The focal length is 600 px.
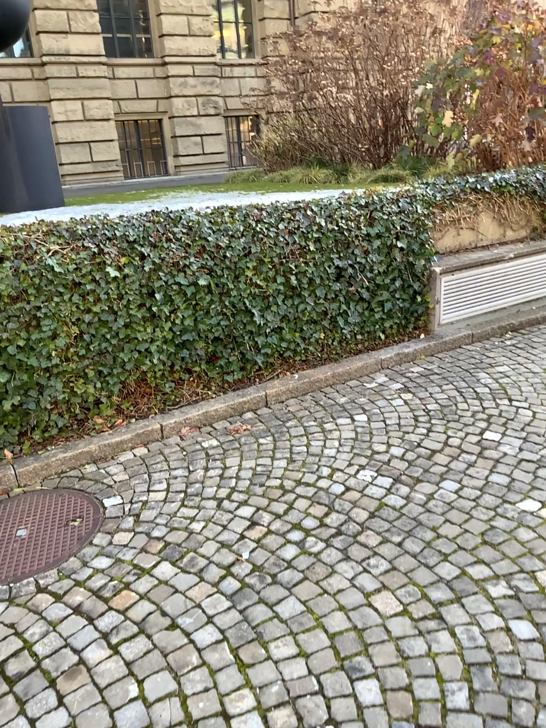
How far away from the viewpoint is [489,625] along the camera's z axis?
6.76 feet

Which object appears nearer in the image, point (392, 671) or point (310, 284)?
point (392, 671)

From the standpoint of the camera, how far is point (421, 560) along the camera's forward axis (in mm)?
2408

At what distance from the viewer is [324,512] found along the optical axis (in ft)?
9.12

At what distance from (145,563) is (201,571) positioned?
0.25 metres

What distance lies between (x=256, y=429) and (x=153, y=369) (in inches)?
29.4

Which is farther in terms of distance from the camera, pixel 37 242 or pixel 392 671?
pixel 37 242

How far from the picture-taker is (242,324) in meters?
4.03

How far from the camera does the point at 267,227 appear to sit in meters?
4.11

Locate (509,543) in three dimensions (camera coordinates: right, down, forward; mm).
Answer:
(975, 770, 2477)

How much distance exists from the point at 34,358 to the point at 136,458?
789mm

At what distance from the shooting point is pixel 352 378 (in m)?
4.23

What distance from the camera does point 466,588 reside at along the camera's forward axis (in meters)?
2.24

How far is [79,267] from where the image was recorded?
11.2 ft

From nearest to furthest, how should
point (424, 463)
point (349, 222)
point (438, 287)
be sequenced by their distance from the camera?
point (424, 463) → point (349, 222) → point (438, 287)

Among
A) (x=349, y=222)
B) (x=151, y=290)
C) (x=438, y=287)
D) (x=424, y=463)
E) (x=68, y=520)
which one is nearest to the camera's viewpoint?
(x=68, y=520)

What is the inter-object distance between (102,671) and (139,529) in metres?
0.79

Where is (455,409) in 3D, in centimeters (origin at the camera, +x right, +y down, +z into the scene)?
(113, 33, 372)

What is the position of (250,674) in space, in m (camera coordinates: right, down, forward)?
(-0.07, 1.02, 1.94)

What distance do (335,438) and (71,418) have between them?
157 centimetres

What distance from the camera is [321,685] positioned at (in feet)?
6.18

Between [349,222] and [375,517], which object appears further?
[349,222]

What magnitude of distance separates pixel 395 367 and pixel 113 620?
2789 millimetres
